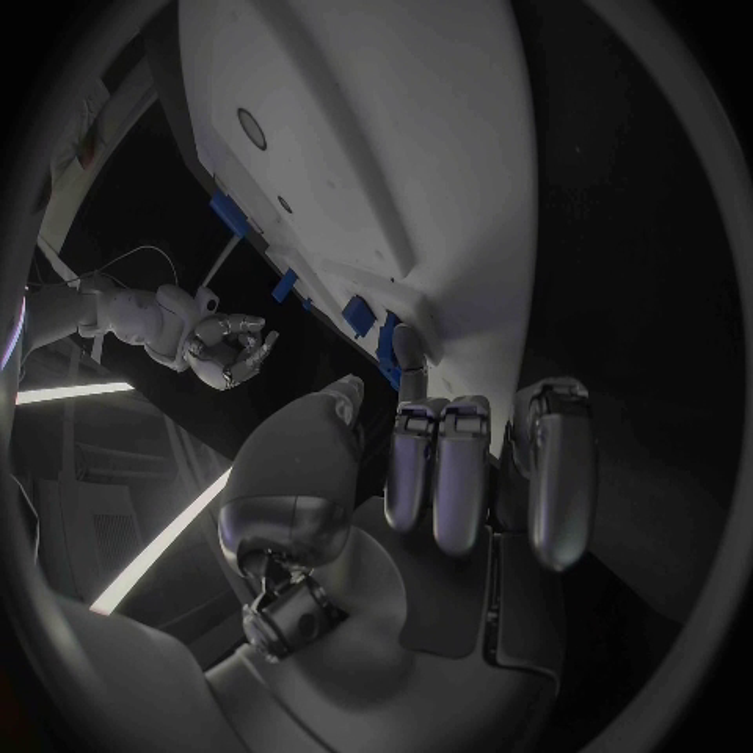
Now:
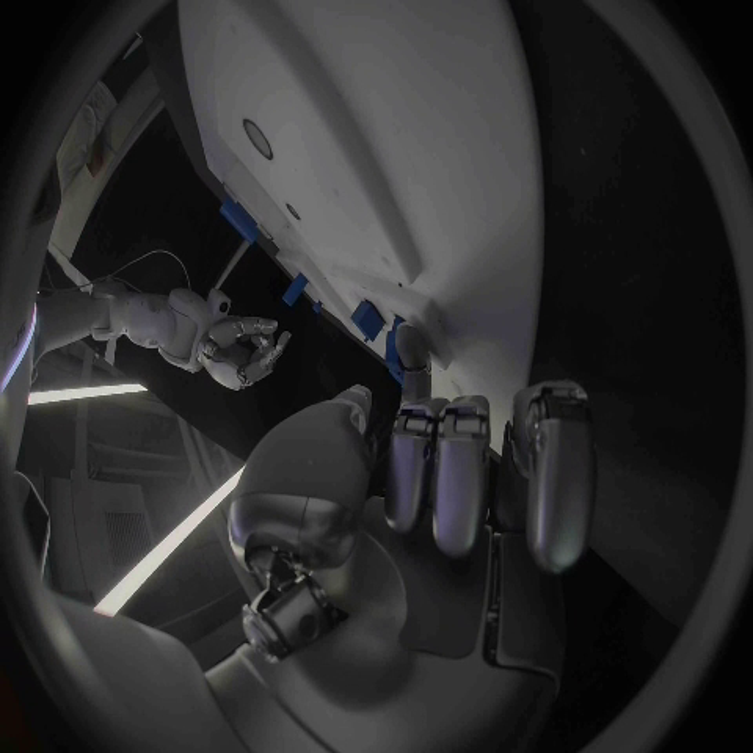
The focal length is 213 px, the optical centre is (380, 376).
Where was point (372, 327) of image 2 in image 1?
[363, 323]
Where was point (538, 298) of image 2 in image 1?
[532, 293]
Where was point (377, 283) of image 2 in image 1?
[369, 278]
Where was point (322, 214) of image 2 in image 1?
[315, 206]
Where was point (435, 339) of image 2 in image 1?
[426, 335]
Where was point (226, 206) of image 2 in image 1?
[216, 199]
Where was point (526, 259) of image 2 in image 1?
[520, 254]
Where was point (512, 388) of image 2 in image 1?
[504, 386]
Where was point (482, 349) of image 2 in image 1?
[474, 345]
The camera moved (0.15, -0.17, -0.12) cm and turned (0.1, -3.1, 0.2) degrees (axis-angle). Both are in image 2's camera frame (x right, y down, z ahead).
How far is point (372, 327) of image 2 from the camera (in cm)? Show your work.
In image 1: (363, 323)
Lens distortion: too large to triangulate
Depth ≈ 16.1 cm
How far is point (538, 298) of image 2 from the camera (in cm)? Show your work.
In image 1: (532, 293)
Lens distortion: too large to triangulate
Depth ≈ 5.7 cm
